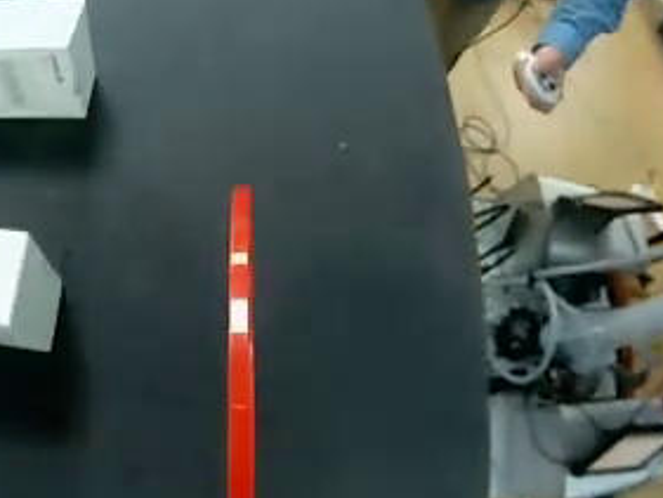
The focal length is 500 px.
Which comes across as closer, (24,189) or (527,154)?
(24,189)

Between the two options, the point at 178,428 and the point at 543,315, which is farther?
the point at 543,315

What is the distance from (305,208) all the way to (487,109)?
1473 millimetres

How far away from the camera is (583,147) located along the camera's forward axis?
1.849 m

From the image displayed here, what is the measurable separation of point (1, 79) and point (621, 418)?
4.407ft

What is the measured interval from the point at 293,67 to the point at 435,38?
215 mm

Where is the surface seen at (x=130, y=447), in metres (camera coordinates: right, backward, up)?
(-0.153, -0.342, -0.153)

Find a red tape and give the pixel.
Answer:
(241, 333)

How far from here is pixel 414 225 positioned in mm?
493

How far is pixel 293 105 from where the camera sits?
0.500 m

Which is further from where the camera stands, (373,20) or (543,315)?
(543,315)

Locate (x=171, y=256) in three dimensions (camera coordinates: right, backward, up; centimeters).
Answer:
(-13.5, -40.7, -0.5)

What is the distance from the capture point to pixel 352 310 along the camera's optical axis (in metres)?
0.441

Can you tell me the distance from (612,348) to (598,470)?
30.8 centimetres

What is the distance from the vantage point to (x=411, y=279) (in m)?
0.471

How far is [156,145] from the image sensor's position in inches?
17.30

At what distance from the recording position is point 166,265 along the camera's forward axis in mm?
403

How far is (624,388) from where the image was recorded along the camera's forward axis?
1.296m
